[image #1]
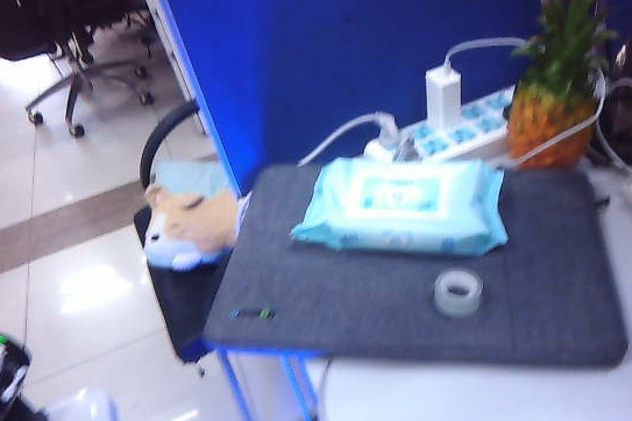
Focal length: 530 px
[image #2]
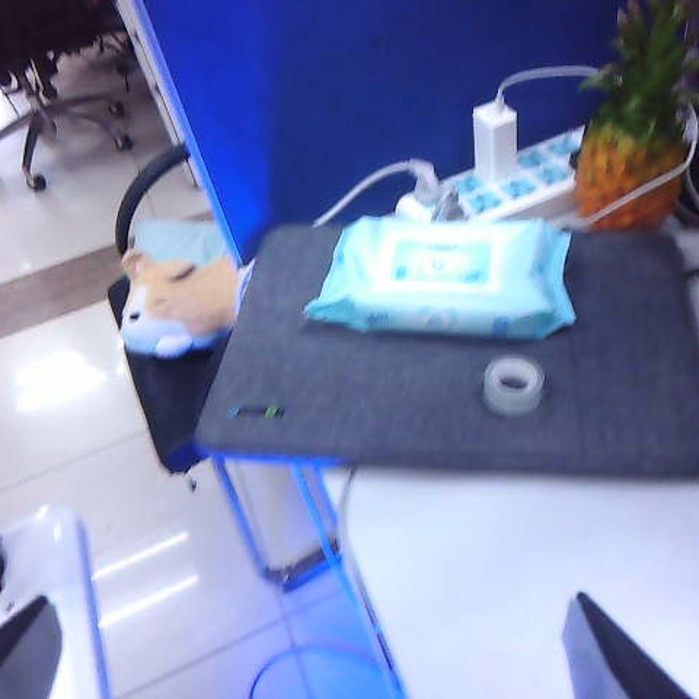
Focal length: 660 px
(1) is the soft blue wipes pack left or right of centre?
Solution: right
